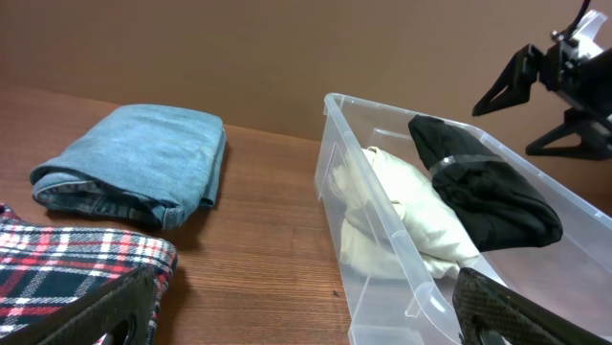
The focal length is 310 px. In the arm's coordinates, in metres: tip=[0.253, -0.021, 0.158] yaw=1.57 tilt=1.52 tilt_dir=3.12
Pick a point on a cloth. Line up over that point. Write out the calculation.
Cloth: pixel (137, 172)
Where the gripper would land: below the picture
Offset right in the picture ≈ -0.151 m
Offset up in the picture ≈ 0.218 m
Picture right, in the arm's axes = (cos(yaw), sin(yaw)) = (cos(1.57), sin(1.57)) = (0.001, 1.000)
Picture up, in the arm's axes = (-sin(yaw), cos(yaw)) = (-1.000, 0.001)
Move = offset right · picture right + offset up · picture up = -0.151 · (0.001, 1.000) + 0.218 · (-1.000, 0.001) = (-0.218, -0.151) m
Goal = tip + move = (0.253, -0.021) + (-0.218, -0.151) = (0.035, -0.172) m
Length of the move = √((-0.218)² + (-0.151)²) = 0.265 m
Already lined up (within 0.02 m)? 0.265 ≥ 0.02, so no
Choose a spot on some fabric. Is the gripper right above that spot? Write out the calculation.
Fabric: pixel (60, 262)
Where the gripper would land: below the picture
Offset right in the picture ≈ -0.150 m
Offset up in the picture ≈ 0.097 m
Picture right, in the arm's axes = (cos(yaw), sin(yaw)) = (cos(1.57), sin(1.57)) = (0.001, 1.000)
Picture up, in the arm's axes = (-sin(yaw), cos(yaw)) = (-1.000, 0.001)
Move = offset right · picture right + offset up · picture up = -0.150 · (0.001, 1.000) + 0.097 · (-1.000, 0.001) = (-0.097, -0.150) m
Goal = tip + move = (0.253, -0.021) + (-0.097, -0.150) = (0.156, -0.171) m
Length of the move = √((-0.097)² + (-0.150)²) = 0.179 m
Lined up (within 0.02 m)? 0.179 ≥ 0.02, so no
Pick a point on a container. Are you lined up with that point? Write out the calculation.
Container: pixel (557, 273)
Where the gripper would land: below the picture
Offset right in the picture ≈ 0.329 m
Offset up in the picture ≈ 0.183 m
Picture right, in the arm's axes = (cos(yaw), sin(yaw)) = (cos(1.57), sin(1.57)) = (0.001, 1.000)
Picture up, in the arm's axes = (-sin(yaw), cos(yaw)) = (-1.000, 0.001)
Move = offset right · picture right + offset up · picture up = 0.329 · (0.001, 1.000) + 0.183 · (-1.000, 0.001) = (-0.183, 0.329) m
Goal = tip + move = (0.253, -0.021) + (-0.183, 0.329) = (0.070, 0.308) m
Length of the move = √((-0.183)² + 0.329²) = 0.376 m
Lined up (within 0.02 m)? 0.376 ≥ 0.02, so no
